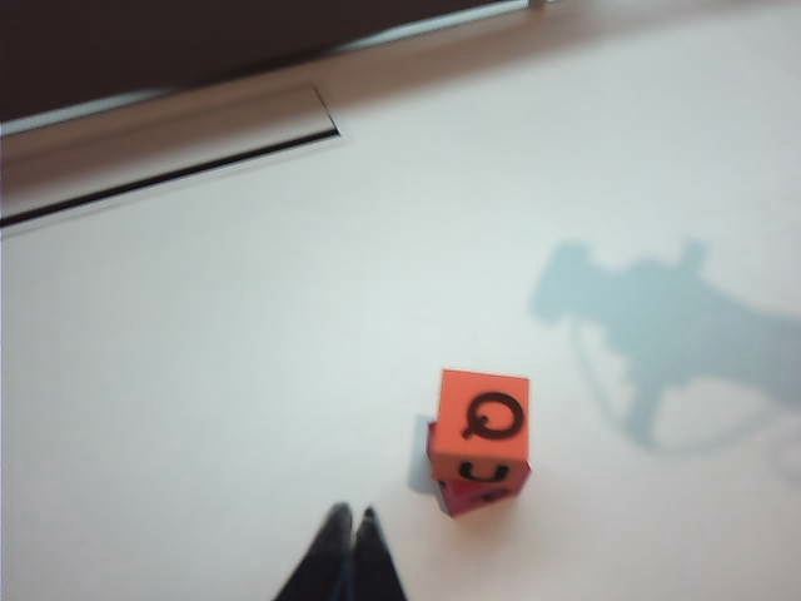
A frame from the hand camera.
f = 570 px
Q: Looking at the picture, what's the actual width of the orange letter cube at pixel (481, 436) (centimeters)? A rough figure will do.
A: 5
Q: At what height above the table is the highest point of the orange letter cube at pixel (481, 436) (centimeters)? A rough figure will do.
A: 10
